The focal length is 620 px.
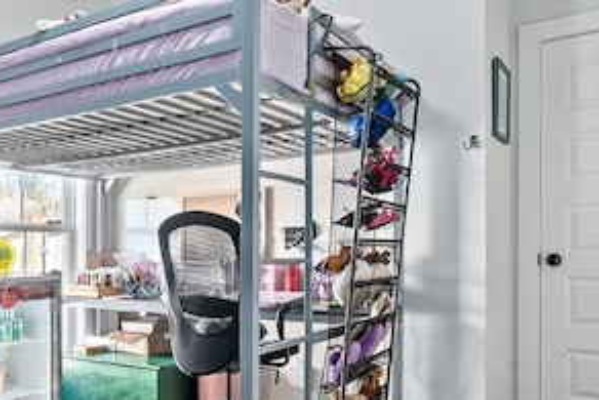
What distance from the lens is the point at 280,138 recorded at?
10.2 feet

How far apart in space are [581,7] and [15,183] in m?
3.23

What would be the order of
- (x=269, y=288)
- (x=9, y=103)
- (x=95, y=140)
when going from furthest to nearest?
(x=269, y=288), (x=95, y=140), (x=9, y=103)

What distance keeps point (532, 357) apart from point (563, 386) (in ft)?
0.65

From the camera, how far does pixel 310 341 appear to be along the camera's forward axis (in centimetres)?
225

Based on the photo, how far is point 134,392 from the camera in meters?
3.26

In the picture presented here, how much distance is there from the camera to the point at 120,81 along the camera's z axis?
2.18m

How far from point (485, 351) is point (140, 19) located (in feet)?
6.79

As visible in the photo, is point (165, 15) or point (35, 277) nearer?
point (165, 15)

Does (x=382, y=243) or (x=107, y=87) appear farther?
(x=382, y=243)

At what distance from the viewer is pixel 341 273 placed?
8.19 ft

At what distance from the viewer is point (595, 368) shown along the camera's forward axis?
3413 mm

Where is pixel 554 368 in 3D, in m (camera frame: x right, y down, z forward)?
(1.29, 0.89, 3.48)

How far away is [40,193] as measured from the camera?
12.7 feet

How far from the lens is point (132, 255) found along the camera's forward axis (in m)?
3.87

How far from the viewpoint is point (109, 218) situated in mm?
4219

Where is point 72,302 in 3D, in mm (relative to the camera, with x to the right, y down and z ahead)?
(-1232, 552, 3203)

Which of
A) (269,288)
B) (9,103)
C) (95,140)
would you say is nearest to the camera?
(9,103)

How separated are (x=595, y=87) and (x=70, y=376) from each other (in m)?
3.20

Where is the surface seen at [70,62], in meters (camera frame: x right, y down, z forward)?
(-0.85, -0.51, 2.27)

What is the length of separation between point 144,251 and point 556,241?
2.38 m

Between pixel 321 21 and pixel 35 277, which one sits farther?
pixel 35 277

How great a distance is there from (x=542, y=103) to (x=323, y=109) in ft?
5.49
